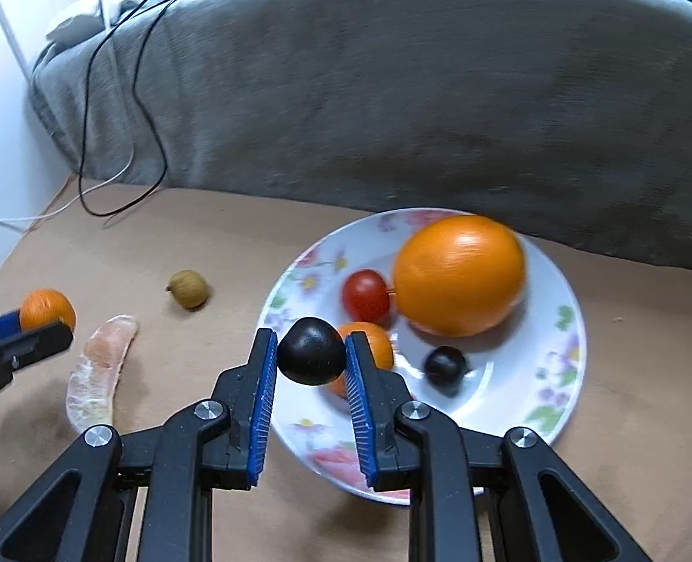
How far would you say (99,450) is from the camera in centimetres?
5.9

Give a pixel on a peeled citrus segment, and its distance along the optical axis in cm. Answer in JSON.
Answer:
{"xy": [99, 371], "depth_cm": 20.9}

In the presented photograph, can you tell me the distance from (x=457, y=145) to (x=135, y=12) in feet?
0.973

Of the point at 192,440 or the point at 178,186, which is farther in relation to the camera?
the point at 178,186

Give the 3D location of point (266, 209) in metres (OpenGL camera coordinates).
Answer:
(-0.069, 0.062, -0.308)

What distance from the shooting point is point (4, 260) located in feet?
1.093

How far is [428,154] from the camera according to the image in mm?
224

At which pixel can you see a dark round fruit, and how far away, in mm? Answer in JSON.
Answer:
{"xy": [310, 350], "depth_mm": 116}

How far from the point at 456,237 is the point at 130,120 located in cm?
32.9

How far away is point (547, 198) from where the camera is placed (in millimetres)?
215

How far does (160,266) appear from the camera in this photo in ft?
0.933

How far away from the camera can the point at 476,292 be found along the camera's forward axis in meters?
0.165

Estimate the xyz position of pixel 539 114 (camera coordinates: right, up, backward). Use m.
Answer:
(0.114, 0.091, -0.171)

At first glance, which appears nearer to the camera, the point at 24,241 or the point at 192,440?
the point at 192,440

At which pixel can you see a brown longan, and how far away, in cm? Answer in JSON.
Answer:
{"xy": [188, 289], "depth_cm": 23.8}

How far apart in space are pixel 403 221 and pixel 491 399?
0.413 ft

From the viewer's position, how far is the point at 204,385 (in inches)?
8.37

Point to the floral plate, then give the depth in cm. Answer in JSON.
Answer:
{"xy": [549, 378], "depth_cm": 16.0}

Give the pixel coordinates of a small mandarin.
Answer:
(372, 343)

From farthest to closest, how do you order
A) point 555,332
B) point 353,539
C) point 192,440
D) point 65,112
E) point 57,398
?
point 65,112 → point 57,398 → point 555,332 → point 353,539 → point 192,440

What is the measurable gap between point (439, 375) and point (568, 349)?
0.234 feet

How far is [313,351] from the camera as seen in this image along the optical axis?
0.116 m

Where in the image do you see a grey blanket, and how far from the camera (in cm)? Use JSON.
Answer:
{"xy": [422, 84], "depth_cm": 18.6}
